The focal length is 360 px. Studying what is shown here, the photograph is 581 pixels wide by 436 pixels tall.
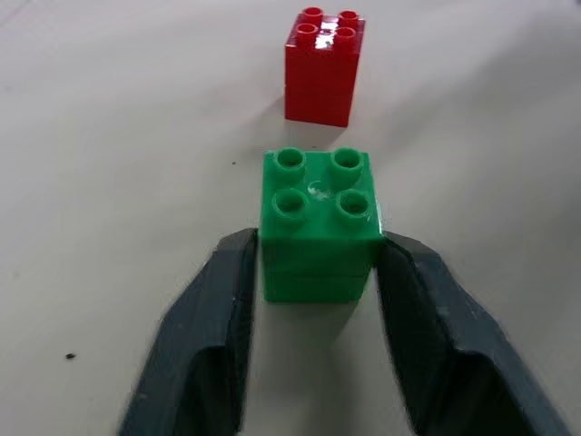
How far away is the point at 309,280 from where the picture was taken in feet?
0.355

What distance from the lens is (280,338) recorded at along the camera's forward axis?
0.335 feet

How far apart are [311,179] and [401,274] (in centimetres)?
3.7

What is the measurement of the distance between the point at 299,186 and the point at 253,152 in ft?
0.226

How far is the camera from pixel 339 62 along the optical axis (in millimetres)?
150

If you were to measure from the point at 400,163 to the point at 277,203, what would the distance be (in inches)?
3.18

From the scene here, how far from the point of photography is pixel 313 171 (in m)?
0.103

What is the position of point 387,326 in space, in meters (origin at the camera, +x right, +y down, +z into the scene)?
(0.025, 0.028, 0.092)

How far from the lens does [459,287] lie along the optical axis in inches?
2.73

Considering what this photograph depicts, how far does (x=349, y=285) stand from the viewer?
0.109 meters

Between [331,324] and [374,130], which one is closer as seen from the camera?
[331,324]

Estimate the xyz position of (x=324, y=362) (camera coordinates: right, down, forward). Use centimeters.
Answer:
(0.9, 4.0, 9.9)

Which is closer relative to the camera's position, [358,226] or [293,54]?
[358,226]

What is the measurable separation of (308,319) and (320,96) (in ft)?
0.341

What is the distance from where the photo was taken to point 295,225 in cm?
9.1

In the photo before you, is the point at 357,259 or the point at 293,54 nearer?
the point at 357,259

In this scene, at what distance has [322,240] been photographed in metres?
0.090

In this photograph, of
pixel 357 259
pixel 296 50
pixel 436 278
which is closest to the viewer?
pixel 436 278

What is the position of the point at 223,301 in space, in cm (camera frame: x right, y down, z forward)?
(-1.3, 1.5, 6.8)

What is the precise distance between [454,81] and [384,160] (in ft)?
0.242

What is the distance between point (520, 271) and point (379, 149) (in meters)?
0.074

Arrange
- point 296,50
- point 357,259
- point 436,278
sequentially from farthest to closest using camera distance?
point 296,50, point 357,259, point 436,278

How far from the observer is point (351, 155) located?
10.3cm
